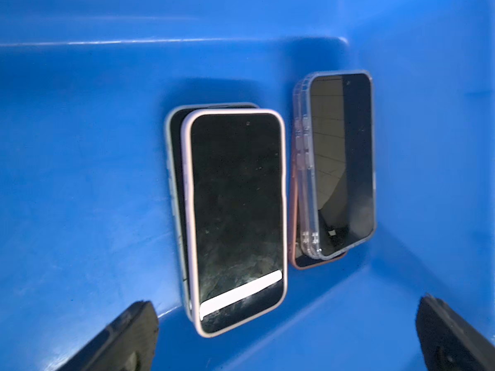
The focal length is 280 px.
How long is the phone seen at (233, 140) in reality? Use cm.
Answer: about 14.8 cm
